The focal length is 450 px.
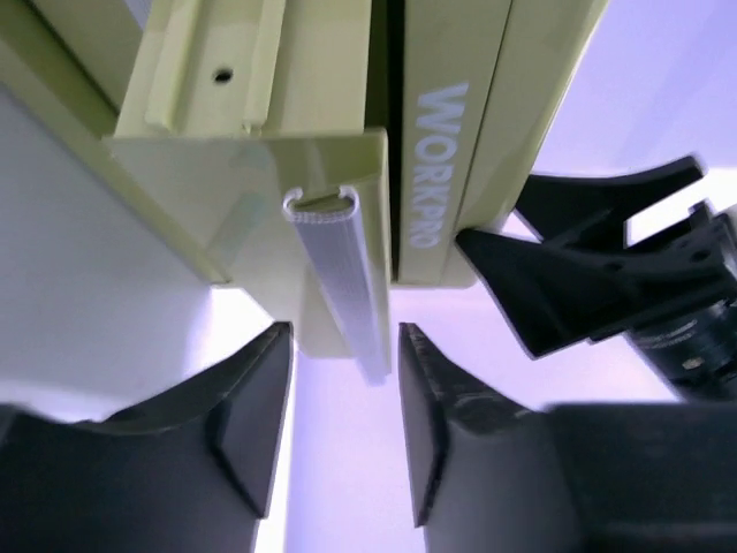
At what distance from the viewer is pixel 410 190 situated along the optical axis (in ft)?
0.716

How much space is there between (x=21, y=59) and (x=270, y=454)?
0.503ft

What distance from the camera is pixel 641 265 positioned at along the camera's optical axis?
0.677ft

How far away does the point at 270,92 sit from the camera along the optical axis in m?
0.096

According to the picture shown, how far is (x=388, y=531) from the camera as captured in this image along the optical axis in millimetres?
613

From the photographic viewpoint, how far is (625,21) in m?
0.504

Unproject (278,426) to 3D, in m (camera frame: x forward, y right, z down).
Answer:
(0.141, -0.026, 0.046)

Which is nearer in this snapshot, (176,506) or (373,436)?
(176,506)

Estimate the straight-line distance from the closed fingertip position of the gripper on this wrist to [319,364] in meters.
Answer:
0.561

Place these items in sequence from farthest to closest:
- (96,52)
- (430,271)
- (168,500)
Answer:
(430,271)
(96,52)
(168,500)

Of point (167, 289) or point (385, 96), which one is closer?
point (385, 96)

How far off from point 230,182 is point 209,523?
3.01 inches

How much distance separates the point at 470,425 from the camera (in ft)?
0.224

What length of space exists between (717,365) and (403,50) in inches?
9.56

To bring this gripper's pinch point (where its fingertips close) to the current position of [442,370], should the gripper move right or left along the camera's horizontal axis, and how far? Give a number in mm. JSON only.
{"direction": "right", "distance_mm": 24}

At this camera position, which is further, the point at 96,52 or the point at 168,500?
the point at 96,52

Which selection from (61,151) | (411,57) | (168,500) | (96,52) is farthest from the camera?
(61,151)

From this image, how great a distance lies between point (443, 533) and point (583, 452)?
0.197 feet

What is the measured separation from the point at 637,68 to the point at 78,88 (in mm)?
624

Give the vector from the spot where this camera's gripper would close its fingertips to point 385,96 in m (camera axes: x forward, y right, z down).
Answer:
(0.014, 0.015, -0.084)

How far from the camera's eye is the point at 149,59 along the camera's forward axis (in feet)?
0.327

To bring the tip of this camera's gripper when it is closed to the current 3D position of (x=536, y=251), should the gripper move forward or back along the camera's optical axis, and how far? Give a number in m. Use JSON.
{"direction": "forward", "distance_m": 0.082}

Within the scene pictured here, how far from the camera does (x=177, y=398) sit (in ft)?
0.272

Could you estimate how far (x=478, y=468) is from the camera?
0.204ft

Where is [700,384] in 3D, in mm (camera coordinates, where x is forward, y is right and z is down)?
(255, 195, 59)

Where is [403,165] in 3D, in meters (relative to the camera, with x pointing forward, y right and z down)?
(0.200, 0.019, -0.051)

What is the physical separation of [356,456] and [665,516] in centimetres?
66.2
